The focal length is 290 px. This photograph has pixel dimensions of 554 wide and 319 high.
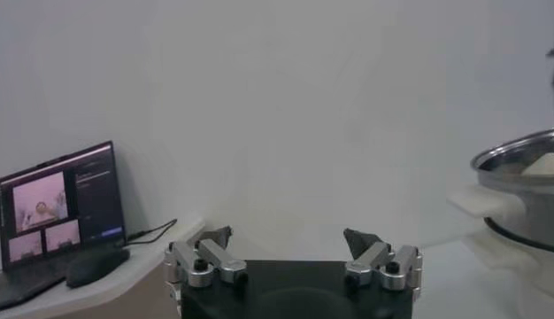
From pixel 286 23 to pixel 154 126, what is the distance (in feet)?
1.346

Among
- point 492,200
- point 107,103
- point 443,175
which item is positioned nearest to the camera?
point 492,200

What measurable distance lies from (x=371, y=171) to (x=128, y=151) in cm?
61.2

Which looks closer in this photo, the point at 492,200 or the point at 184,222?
the point at 492,200

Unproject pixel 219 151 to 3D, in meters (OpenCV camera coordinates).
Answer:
(-0.140, -0.020, 0.716)

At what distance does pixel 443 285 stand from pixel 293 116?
1.461 feet

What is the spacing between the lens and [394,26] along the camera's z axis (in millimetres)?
631

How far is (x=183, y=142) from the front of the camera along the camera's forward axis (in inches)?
28.77

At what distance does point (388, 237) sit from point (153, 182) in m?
0.595

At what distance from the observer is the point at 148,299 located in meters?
0.774

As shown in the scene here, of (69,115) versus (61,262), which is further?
(69,115)

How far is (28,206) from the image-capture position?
0.778 metres

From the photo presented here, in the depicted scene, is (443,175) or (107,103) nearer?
(443,175)

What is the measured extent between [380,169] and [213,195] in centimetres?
40.3

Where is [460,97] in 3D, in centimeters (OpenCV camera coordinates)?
(39.4, -13.3, 61.9)

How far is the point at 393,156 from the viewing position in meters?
0.650

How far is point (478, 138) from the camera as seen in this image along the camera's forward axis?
24.38 inches

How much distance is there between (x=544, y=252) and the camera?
278 mm

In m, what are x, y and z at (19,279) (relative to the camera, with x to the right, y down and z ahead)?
(-0.527, 0.246, 0.591)

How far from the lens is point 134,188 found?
0.762 m

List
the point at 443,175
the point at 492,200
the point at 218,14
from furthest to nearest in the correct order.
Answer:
the point at 218,14 → the point at 443,175 → the point at 492,200

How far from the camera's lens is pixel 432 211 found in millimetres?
645

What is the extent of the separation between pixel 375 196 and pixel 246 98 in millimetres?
377
